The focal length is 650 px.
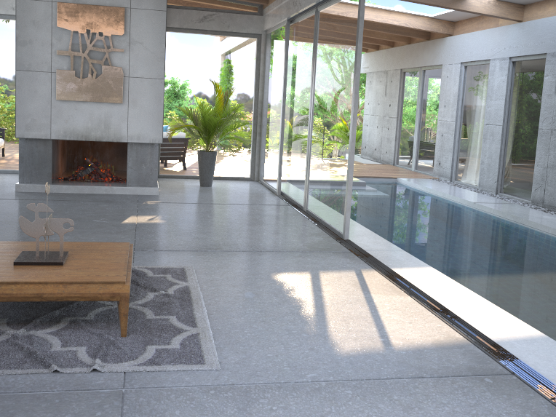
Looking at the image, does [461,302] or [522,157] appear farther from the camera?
[522,157]

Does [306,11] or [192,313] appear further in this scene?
[306,11]

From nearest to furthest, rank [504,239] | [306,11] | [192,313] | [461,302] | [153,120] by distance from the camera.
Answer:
[192,313] < [461,302] < [504,239] < [306,11] < [153,120]

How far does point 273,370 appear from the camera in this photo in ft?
11.7

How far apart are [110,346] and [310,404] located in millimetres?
1270

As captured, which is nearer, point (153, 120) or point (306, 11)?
point (306, 11)

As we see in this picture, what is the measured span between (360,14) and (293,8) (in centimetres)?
269

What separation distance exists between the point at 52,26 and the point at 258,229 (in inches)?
170

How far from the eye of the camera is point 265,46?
37.9 ft

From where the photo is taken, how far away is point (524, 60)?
436 inches

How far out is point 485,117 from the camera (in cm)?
1220

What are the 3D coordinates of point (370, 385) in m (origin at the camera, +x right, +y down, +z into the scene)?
(0.49, 0.93, 3.44)

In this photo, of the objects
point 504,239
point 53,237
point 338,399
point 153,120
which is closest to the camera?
point 338,399

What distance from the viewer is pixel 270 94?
36.3ft

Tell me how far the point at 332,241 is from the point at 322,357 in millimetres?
3302

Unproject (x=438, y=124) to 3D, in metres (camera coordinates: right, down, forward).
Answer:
(3.53, -1.86, 14.14)

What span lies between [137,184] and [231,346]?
6179 mm

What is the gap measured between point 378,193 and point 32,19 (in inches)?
249

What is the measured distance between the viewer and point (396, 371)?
364 centimetres

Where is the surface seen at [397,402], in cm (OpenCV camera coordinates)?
(60, 97, 326)

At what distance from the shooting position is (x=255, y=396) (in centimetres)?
323

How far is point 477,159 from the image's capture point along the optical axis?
12598 millimetres

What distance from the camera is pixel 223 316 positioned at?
439cm
